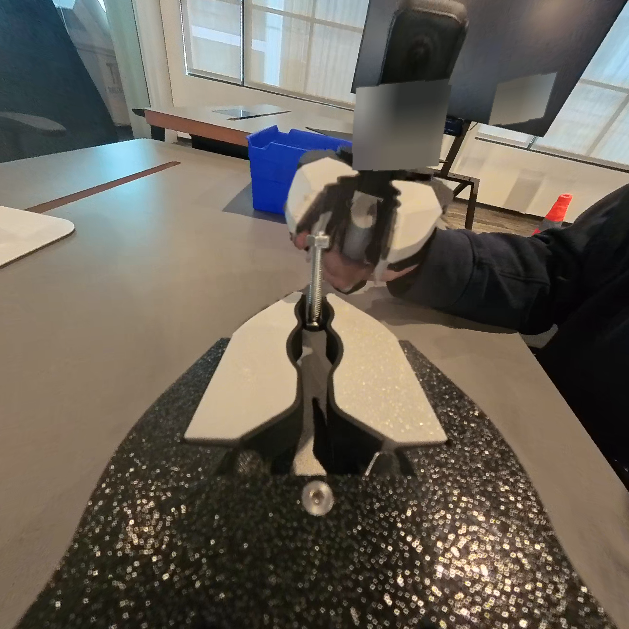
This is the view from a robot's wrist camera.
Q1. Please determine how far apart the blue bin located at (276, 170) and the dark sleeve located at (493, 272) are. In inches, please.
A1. I get 12.7 inches.

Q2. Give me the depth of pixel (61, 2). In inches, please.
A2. Close to 97.6 inches.

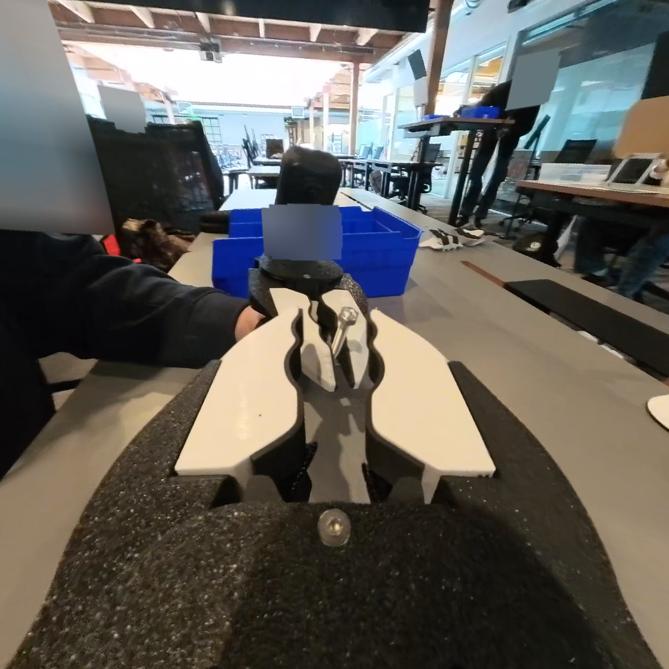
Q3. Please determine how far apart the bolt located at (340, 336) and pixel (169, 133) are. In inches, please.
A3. I get 62.4 inches.

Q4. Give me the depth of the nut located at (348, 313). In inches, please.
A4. Close to 5.9 inches.

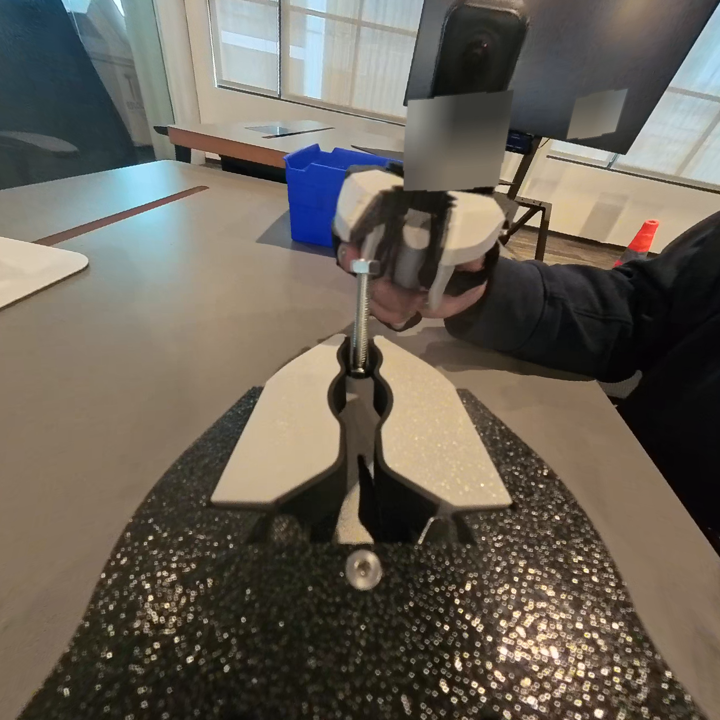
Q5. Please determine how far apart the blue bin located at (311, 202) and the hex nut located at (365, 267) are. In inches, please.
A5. I get 13.8 inches.

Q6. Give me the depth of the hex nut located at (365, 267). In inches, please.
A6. Close to 4.3 inches.

